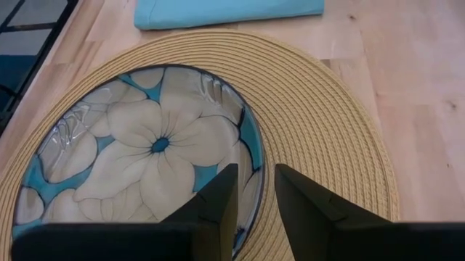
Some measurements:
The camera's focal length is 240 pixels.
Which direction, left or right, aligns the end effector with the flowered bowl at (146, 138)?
left
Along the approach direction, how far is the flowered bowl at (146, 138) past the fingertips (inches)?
4.3
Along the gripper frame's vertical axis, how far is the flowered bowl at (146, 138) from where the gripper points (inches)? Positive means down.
1.1
